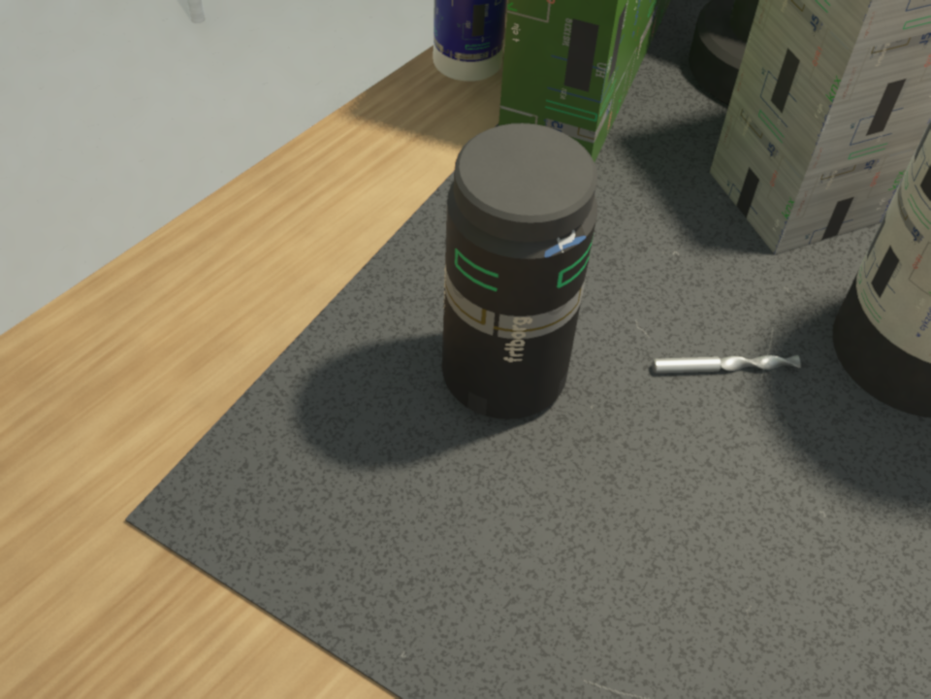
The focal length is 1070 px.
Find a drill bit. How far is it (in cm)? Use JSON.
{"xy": [720, 363], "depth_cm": 54.7}
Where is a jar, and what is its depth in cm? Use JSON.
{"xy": [515, 267], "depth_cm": 43.6}
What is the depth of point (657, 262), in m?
0.60
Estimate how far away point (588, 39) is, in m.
0.57
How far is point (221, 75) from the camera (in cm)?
198.2
